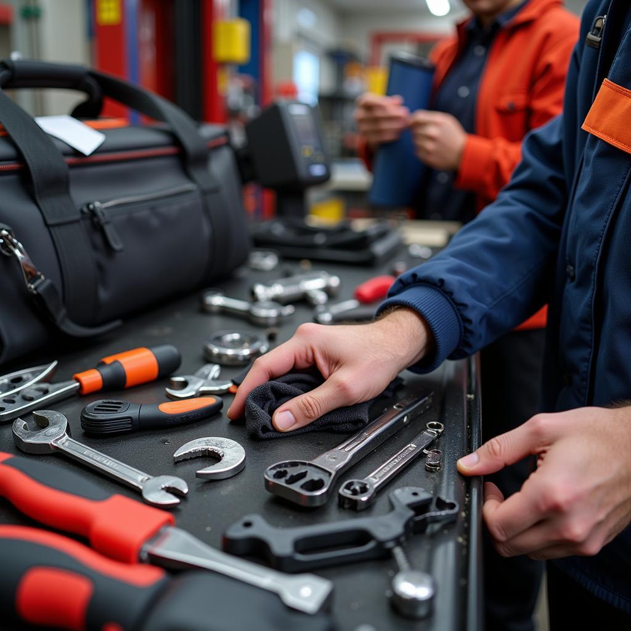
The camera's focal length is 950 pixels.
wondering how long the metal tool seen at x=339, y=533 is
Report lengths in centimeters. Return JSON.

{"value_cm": 17.5}

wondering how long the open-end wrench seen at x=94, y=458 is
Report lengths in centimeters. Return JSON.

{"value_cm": 15.7}

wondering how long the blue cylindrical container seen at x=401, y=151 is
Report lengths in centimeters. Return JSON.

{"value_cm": 27.4}

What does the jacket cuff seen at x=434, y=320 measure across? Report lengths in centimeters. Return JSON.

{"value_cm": 8.1}

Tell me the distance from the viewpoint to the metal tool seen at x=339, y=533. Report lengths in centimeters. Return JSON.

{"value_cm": 71.1}

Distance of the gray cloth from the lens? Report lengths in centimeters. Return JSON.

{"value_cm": 89.6}

